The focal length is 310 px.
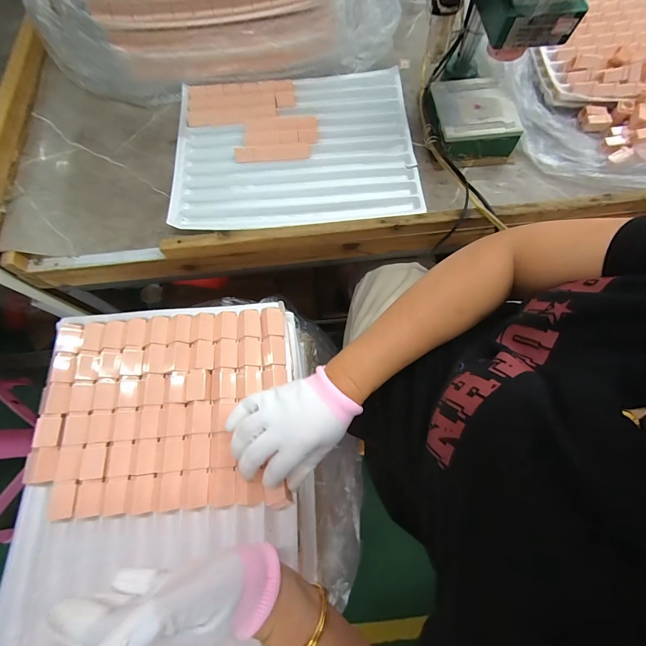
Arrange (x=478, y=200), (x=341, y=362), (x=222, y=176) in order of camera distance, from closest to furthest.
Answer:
1. (x=341, y=362)
2. (x=478, y=200)
3. (x=222, y=176)

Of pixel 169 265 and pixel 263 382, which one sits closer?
pixel 263 382

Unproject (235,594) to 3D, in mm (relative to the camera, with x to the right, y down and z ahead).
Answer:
(-60, 186, 214)

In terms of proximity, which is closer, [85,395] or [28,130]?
[85,395]

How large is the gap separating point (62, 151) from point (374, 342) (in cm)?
62.4

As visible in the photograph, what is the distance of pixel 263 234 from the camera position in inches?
18.15

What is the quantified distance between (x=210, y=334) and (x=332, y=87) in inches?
19.68

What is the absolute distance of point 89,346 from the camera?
0.395 m

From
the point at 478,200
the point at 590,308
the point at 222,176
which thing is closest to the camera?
the point at 590,308

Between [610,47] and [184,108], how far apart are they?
73.6 centimetres

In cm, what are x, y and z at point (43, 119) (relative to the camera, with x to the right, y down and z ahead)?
(-48.4, -35.2, 53.9)

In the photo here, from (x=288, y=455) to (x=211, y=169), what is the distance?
470mm

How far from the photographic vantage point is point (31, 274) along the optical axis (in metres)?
0.474

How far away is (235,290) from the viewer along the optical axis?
105.4 cm

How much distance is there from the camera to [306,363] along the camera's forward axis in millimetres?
624

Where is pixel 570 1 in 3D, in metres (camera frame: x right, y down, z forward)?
(0.274, -0.355, 0.345)

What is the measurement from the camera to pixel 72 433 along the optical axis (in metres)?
0.360

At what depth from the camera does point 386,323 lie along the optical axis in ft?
1.071

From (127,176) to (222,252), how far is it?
234 millimetres

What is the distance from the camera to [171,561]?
325mm

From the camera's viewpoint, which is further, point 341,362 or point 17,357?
point 17,357

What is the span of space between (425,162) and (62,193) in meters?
0.601

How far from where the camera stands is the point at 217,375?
384 mm
